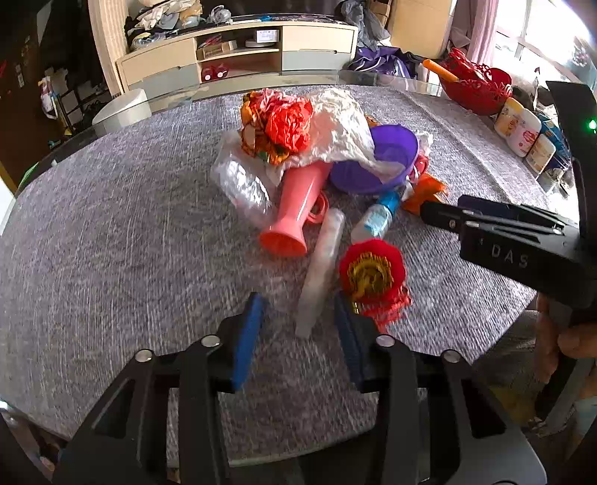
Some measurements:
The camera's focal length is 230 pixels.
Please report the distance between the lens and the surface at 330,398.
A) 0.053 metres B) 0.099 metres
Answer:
B) 0.099 metres
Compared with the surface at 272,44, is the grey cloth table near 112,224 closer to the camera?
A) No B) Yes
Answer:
B) Yes
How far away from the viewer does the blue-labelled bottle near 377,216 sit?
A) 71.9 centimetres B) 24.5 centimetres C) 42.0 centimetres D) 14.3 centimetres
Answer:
D) 14.3 centimetres
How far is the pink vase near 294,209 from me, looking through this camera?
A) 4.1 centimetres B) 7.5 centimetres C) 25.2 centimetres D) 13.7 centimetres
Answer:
D) 13.7 centimetres
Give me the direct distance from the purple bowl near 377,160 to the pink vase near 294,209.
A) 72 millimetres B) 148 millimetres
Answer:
A) 72 millimetres
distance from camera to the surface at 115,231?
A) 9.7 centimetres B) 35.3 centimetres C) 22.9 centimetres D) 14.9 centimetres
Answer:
D) 14.9 centimetres
